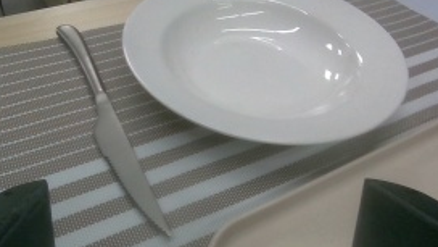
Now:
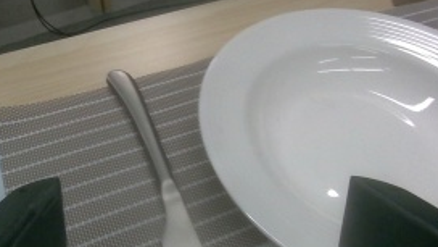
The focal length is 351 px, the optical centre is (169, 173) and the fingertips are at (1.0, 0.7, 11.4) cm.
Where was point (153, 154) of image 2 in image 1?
[91, 77]
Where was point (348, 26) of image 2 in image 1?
out of view
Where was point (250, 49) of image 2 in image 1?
[164, 2]
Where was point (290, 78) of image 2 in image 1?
[196, 23]
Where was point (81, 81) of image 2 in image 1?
[36, 37]
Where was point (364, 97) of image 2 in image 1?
[250, 33]
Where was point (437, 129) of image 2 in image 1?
[303, 47]
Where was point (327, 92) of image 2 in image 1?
[224, 32]
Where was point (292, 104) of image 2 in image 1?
[199, 41]
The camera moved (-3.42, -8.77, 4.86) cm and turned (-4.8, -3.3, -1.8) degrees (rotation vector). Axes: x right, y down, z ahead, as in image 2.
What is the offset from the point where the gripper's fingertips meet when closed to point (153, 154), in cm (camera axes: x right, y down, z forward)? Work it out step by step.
Same point in image 1: (91, 77)
Lens distortion: small
With the camera's turn undone = (91, 77) rotated by (4.8, 3.3, 1.8) degrees = (114, 44)
Parallax in y = 44 − 154 = -110 px
Pixels from centre = 44 − 173 = -129 px
Depth = (focal length × move down − pixels from centre × move ahead) / parallax = (351 × (-8.77) − (-129) × 4.86) / (-110) = (-3078.27 − (-626.94)) / (-110) = -2451.33 / (-110) = 22.3 cm
Right of the camera = (x − centre x) × depth / focal length = (153 − 169) × 22.3 / 351 = -1.0 cm
Down from the camera = (y − centre y) × depth / focal length = (154 − 173) × 22.3 / 351 = -1.2 cm
Offset = (right, down, depth) − fingertips = (-1.0, -1.2, 22.3) − (1.0, 0.7, 11.4) = (-2.0, -1.9, 10.9) cm
Between the fingers? no
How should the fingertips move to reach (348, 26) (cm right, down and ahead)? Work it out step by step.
Same point in image 1: out of view, so can't triangulate
Depth by eye ≈ 25.0 cm
Right of the camera ≈ 12.9 cm
Down from the camera ≈ -10.5 cm
Offset = (right, down, depth) − fingertips = (12.9, -10.5, 25.0) − (1.0, 0.7, 11.4) = (11.9, -11.2, 13.6) cm
Between the fingers? no
